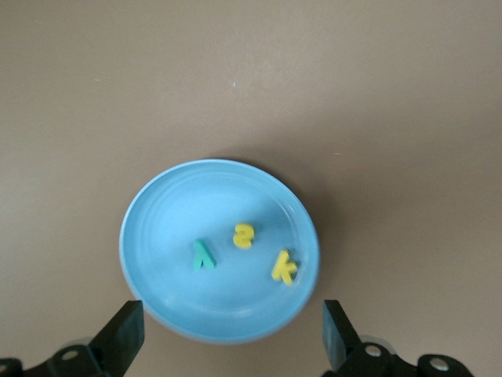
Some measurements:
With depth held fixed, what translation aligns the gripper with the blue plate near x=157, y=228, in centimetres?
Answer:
9.0cm left, 1.1cm up
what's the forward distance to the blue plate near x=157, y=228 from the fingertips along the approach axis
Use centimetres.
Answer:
15.2cm
